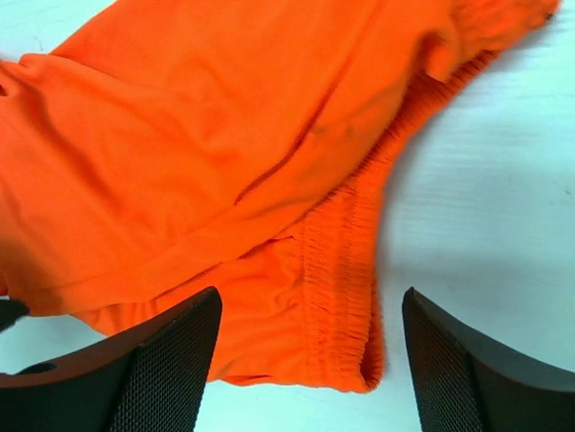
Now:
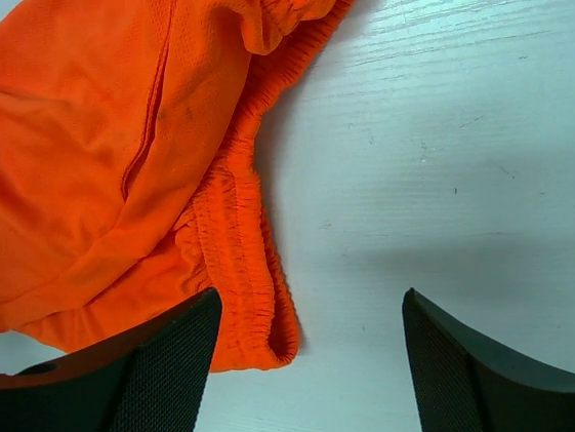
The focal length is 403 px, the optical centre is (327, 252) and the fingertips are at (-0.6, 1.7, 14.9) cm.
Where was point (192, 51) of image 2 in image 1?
[381, 72]
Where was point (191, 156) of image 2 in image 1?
[331, 173]
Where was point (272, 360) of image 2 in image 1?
[359, 385]
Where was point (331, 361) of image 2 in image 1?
[408, 389]
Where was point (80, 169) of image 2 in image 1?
[181, 164]
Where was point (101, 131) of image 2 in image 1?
[222, 130]
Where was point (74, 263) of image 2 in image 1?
[153, 257]
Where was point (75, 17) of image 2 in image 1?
[203, 8]
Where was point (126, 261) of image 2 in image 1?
[207, 262]
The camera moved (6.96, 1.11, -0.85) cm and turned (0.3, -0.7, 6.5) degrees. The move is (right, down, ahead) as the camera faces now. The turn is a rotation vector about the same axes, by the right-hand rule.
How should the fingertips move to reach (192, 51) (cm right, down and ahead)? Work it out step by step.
Match in image 1: (381, 72)
Lens distortion: small
Without the rotation = (381, 72) rotated by (-0.3, 0.7, -6.5) degrees = (365, 69)
Shift in x = 365 − 192 = 173 px
Pixels from centre = 365 − 327 = 38 px
Depth = (focal length × move right − pixels from centre × move ahead) / shift = (403 × 6.96 − 38 × (-0.85)) / 173 = (2804.88 − (-32.3)) / 173 = 2837.18 / 173 = 16.4 cm
Right of the camera = (x − centre x) × depth / focal length = (192 − 327) × 16.4 / 403 = -5.5 cm
Down from the camera = (y − centre y) × depth / focal length = (51 − 252) × 16.4 / 403 = -8.2 cm
Offset = (right, down, depth) − fingertips = (-5.5, -8.2, 16.4) − (-0.6, 1.7, 14.9) = (-4.9, -9.9, 1.5) cm
If I closed now, would that point be between the fingertips? no
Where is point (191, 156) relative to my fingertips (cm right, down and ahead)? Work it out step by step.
Match in image 1: (331, 173)
Lens distortion: small
Without the rotation = (331, 173) rotated by (-0.3, 0.7, -6.5) degrees = (327, 175)
Shift in x = 327 − 191 = 136 px
Pixels from centre = 327 − 327 = 0 px
Depth = (focal length × move right − pixels from centre × move ahead) / shift = (403 × 6.96 − 0 × (-0.85)) / 136 = (2804.88 − 0) / 136 = 2804.88 / 136 = 20.6 cm
Right of the camera = (x − centre x) × depth / focal length = (191 − 327) × 20.6 / 403 = -7.0 cm
Down from the camera = (y − centre y) × depth / focal length = (156 − 252) × 20.6 / 403 = -4.9 cm
Offset = (right, down, depth) − fingertips = (-7.0, -4.9, 20.6) − (-0.6, 1.7, 14.9) = (-6.4, -6.6, 5.7) cm
If I closed now, would that point be between the fingertips? no
